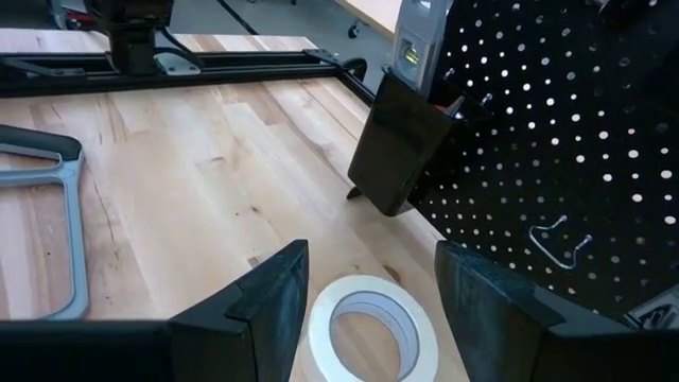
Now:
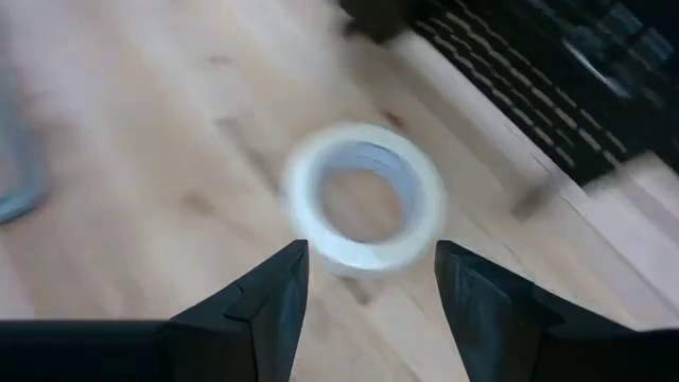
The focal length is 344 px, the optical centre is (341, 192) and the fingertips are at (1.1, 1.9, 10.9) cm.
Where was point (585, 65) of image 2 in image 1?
[544, 252]
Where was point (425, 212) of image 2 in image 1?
[421, 358]
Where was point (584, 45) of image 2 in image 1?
[543, 237]
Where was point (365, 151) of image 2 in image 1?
[371, 299]
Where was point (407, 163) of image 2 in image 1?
[406, 312]
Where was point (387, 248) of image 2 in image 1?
out of view
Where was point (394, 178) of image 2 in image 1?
[394, 325]
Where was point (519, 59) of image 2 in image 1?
[497, 239]
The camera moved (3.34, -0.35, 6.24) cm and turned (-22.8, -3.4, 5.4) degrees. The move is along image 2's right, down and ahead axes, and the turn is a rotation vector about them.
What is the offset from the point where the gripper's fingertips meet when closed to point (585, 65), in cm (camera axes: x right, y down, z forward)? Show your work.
Match in image 1: (544, 252)
Lens distortion: small, but the shift is too small to rely on once the turn is undone
Depth by eye ≈ 25.6 cm
Right of the camera ≈ 18.4 cm
Down from the camera ≈ -9.6 cm
Offset = (right, down, depth) - fingertips = (18.4, -9.6, 25.6) - (1.1, 1.9, 10.9) = (17.3, -11.5, 14.7) cm
Would closing now pinch that exact spot? no
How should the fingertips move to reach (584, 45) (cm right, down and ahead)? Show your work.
Match in image 1: (543, 237)
Lens distortion: small, but the shift is too small to rely on once the turn is undone
Depth by eye ≈ 25.0 cm
Right of the camera ≈ 17.9 cm
Down from the camera ≈ -10.9 cm
Offset = (right, down, depth) - fingertips = (17.9, -10.9, 25.0) - (1.1, 1.9, 10.9) = (16.8, -12.8, 14.1) cm
Would closing now pinch that exact spot? no
